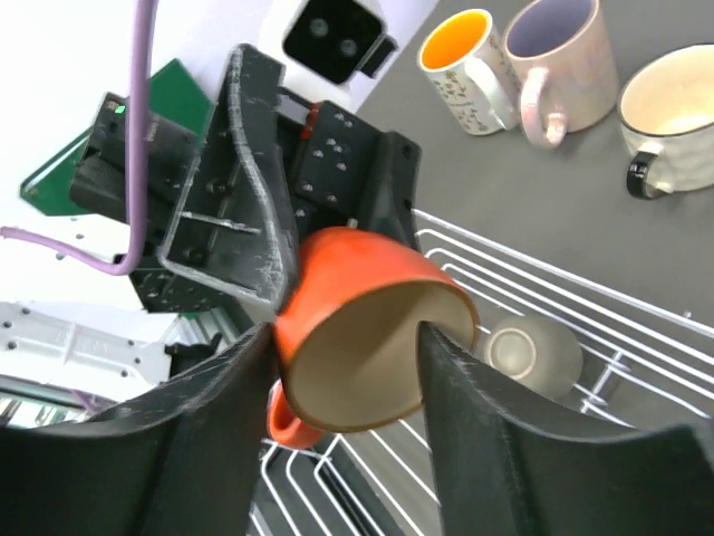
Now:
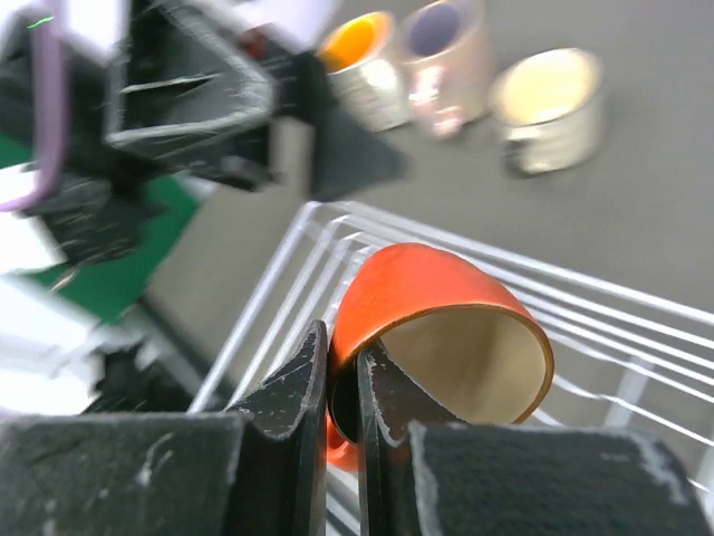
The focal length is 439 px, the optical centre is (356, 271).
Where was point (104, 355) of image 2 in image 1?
[176, 350]
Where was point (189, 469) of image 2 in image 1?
on the gripper
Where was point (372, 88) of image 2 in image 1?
[467, 91]
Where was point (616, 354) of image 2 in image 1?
out of view
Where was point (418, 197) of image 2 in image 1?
[510, 212]
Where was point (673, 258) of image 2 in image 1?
out of view
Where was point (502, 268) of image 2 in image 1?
[605, 303]
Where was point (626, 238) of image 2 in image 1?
out of view
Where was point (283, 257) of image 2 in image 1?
hidden
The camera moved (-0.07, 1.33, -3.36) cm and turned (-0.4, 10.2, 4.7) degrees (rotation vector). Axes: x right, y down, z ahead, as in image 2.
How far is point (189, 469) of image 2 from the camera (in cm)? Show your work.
Same point in image 1: it moves with the camera, so can't triangulate
Estimated depth ≈ 3.1 cm
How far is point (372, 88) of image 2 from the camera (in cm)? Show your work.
Same point in image 1: (467, 91)
Lens distortion: small
Without the rotation = (467, 91) rotated by (0.4, -10.2, -4.7) degrees = (372, 87)
Disparity in y = 87 - 88 = -1 px, too small to triangulate
Estimated depth ≈ 52.8 cm
